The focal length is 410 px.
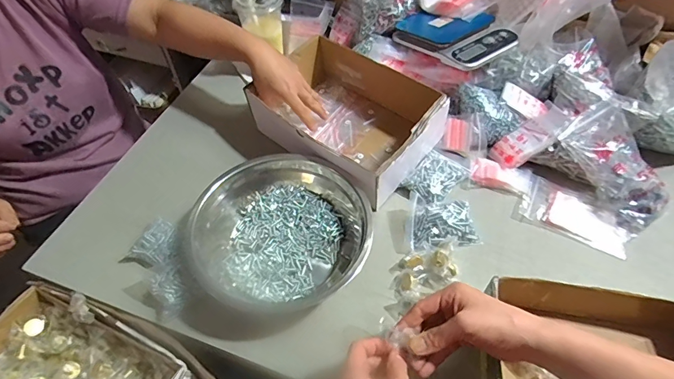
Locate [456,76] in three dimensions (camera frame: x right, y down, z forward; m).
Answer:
(0.207, -0.195, 0.707)

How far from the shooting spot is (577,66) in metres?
0.696

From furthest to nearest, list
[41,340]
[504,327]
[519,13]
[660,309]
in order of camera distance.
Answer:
1. [519,13]
2. [41,340]
3. [660,309]
4. [504,327]

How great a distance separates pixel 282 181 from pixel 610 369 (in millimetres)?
482

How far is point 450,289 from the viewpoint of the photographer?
1.476 feet

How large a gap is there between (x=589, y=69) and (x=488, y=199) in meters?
0.293

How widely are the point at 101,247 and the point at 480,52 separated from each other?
2.241 ft

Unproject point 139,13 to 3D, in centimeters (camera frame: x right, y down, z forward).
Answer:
(-34.7, -30.9, 71.8)

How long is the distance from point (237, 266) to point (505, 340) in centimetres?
35.5

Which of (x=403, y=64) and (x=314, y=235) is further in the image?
(x=403, y=64)

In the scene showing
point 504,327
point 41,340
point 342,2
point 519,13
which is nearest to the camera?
point 504,327

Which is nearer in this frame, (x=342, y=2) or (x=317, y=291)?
(x=317, y=291)

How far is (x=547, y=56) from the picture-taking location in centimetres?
71.8

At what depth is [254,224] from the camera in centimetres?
63.1

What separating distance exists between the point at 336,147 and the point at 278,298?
287mm

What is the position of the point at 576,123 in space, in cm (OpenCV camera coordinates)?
(37.7, -10.4, 64.3)

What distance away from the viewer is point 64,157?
2.664ft

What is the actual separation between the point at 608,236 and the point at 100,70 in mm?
965

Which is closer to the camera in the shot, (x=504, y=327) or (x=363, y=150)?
(x=504, y=327)

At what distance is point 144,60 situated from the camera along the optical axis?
3.792 feet

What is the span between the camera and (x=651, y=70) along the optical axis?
2.126 ft

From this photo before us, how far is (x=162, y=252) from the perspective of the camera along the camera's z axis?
0.585 meters

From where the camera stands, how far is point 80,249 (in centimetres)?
60.9
